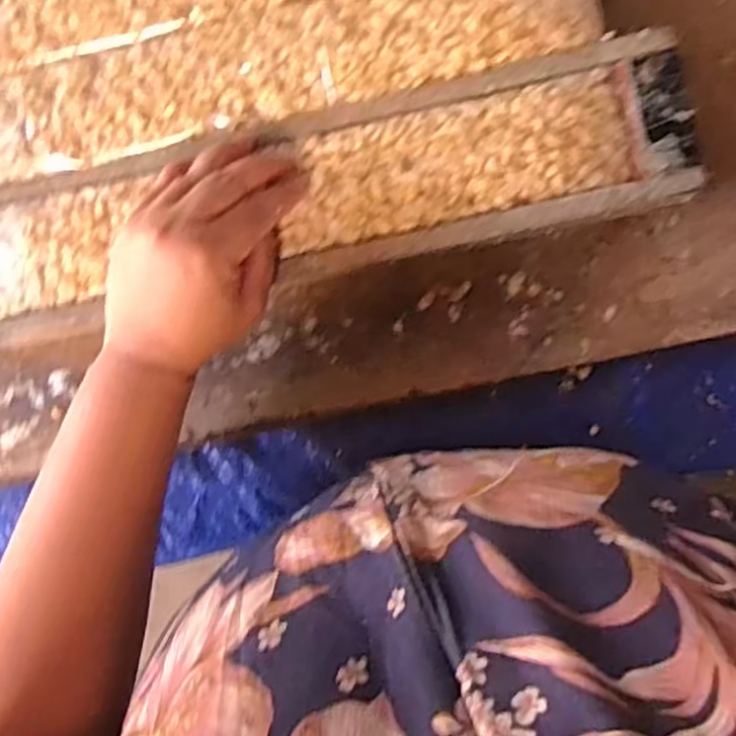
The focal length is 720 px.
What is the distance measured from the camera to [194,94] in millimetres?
390

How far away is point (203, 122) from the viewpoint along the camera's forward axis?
0.392 metres

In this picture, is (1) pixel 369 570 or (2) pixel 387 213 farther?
(2) pixel 387 213

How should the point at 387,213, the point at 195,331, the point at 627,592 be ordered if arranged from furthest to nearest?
the point at 387,213 > the point at 195,331 > the point at 627,592

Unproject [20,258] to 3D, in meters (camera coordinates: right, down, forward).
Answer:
(-0.198, -0.063, 0.400)

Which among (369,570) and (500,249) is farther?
(500,249)

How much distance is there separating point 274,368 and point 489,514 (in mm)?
180

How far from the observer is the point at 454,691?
0.829 feet

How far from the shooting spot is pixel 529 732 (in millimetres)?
233

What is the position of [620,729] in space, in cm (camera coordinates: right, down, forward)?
(7.1, 10.2, 21.7)

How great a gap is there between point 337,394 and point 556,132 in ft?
0.619

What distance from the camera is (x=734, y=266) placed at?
401mm

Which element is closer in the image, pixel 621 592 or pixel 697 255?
pixel 621 592

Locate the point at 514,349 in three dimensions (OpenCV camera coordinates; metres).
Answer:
(0.083, -0.011, 0.414)

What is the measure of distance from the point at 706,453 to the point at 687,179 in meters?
0.160

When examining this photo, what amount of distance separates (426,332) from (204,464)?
0.520ft

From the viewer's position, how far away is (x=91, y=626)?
337mm

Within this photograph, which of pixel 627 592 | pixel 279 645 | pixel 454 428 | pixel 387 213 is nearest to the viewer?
pixel 627 592

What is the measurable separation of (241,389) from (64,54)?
21.8 centimetres

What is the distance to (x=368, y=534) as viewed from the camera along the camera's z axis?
0.303 meters

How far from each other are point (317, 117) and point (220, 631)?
0.261 meters

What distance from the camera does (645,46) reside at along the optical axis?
1.214ft

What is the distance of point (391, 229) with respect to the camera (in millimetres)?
387
